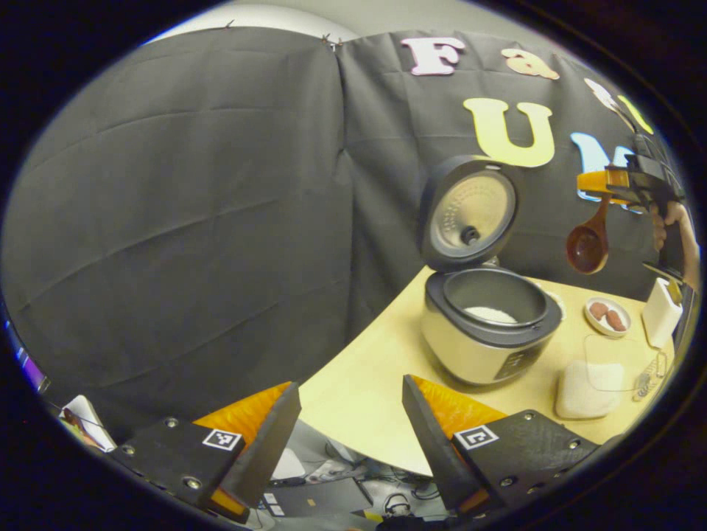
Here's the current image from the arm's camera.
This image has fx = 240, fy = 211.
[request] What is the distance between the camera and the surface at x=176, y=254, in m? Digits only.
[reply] 0.535
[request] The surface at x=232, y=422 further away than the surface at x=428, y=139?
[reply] No.
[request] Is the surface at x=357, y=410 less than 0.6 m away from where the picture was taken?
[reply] Yes.
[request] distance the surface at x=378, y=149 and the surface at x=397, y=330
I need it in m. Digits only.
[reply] 0.790
